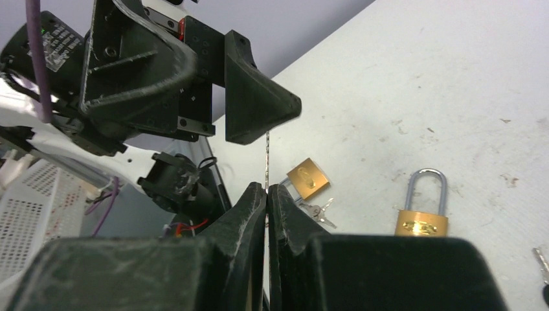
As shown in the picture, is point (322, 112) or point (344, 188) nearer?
point (344, 188)

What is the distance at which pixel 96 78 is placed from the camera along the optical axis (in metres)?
0.160

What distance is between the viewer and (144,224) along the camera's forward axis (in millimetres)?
630

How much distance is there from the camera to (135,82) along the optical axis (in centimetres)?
15.2

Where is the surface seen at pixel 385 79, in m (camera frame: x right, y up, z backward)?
(0.216, 0.145, -0.535)

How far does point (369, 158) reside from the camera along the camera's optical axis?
45.5cm

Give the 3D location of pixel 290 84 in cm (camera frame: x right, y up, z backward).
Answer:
(4.3, 16.8, -67.1)

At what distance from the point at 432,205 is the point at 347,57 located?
1.262 ft

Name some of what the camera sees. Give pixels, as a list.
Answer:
- key (267,159)

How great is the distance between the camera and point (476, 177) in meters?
0.362

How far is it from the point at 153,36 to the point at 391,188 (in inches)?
14.61

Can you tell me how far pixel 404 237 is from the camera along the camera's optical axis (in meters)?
0.035

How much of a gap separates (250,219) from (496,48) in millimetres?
559

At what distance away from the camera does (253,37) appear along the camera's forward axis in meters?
0.684

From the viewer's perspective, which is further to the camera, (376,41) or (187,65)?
(376,41)

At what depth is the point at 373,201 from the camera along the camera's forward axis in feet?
1.349

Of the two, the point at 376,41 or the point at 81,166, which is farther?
the point at 81,166

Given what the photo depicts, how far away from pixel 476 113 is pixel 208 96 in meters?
0.396
